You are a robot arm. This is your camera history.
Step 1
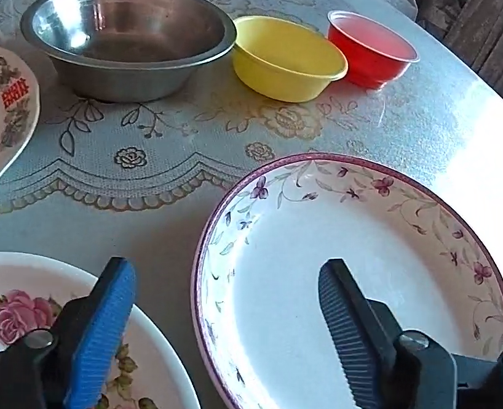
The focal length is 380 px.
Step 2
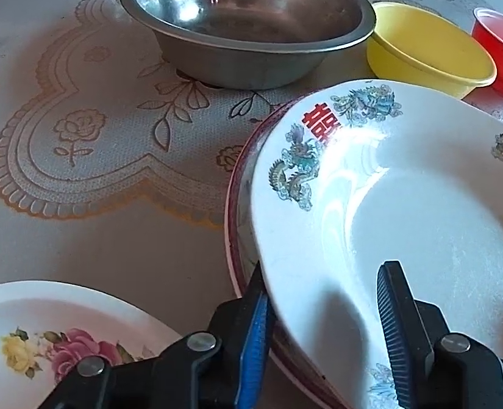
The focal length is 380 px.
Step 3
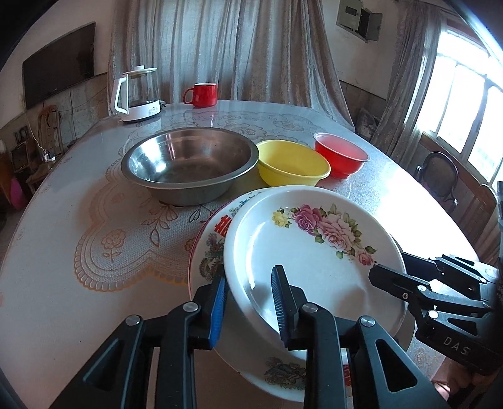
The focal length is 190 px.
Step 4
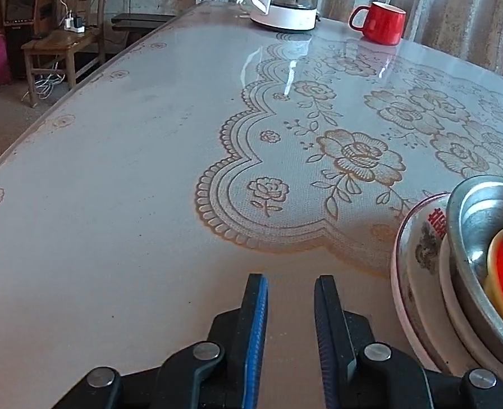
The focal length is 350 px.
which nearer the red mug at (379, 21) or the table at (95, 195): The table
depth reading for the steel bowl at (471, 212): 0.187 m
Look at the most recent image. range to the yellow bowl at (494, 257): 0.156 m
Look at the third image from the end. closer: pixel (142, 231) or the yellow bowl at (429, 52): Pixel (142, 231)
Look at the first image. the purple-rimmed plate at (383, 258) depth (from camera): 0.233 m
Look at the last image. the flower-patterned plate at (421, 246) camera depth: 0.195 m
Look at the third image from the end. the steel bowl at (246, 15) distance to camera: 0.274 m
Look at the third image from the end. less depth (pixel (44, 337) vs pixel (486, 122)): Pixel (44, 337)
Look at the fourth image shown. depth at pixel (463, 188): 0.188 m
